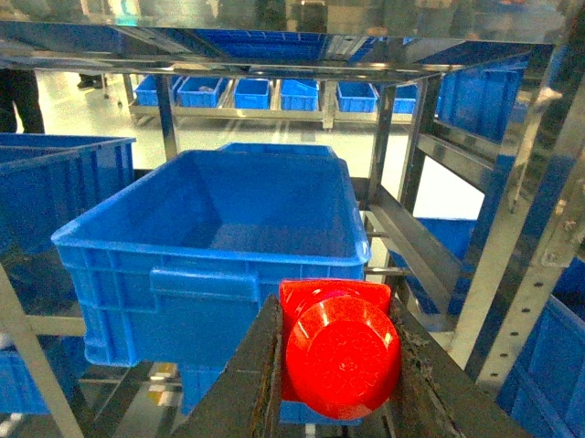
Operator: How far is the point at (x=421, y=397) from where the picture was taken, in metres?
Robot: Its depth is about 0.066 metres.
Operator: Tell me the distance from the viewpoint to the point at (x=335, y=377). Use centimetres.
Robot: It's roughly 7.8 centimetres from the lens.
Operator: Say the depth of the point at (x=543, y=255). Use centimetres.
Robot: I'd say 49.1 centimetres.
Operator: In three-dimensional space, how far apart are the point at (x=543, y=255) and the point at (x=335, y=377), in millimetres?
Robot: About 526 millimetres.
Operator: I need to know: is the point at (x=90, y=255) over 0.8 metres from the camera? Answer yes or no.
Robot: No.
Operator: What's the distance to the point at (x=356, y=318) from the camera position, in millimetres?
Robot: The depth is 77 millimetres.
